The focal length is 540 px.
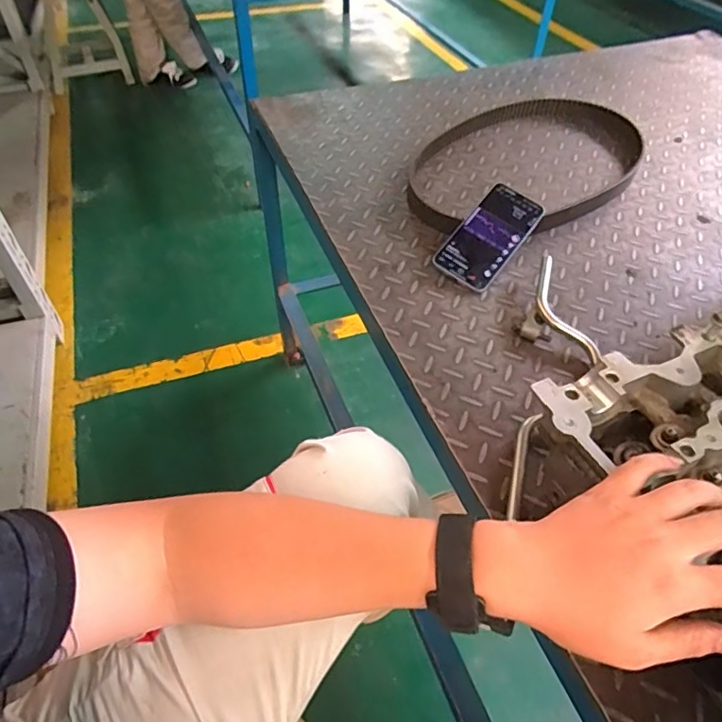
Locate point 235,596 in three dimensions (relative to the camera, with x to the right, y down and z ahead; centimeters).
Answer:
(-7.8, 14.6, 33.4)

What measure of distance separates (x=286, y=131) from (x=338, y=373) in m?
0.65

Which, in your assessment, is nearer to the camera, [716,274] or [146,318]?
[716,274]

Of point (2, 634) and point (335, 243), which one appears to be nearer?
point (2, 634)

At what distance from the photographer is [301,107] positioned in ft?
2.95

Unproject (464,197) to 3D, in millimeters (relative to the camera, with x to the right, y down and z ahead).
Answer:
(145, -228, 754)

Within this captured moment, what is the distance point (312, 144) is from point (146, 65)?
1.65 m

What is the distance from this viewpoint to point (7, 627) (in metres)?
0.26

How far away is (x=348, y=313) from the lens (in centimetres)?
144.9

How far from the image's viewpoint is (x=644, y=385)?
42.2cm

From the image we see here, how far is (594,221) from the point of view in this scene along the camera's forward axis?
73.3 centimetres

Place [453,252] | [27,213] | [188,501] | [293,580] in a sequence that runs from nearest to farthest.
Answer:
[293,580] → [188,501] → [453,252] → [27,213]

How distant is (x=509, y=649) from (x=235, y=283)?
1.16 m

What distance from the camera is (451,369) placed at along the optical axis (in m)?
0.58

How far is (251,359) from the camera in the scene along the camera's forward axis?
141.3 centimetres

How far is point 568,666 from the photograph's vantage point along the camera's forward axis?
402 millimetres

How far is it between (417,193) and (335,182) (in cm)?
11.9

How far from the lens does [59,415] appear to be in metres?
1.25

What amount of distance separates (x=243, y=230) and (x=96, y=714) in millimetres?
1511

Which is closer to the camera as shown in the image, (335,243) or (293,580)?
(293,580)

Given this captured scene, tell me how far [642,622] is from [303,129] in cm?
78.8

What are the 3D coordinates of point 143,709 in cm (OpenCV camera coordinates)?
(-15.5, 24.8, 38.4)

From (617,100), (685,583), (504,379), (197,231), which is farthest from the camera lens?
(197,231)
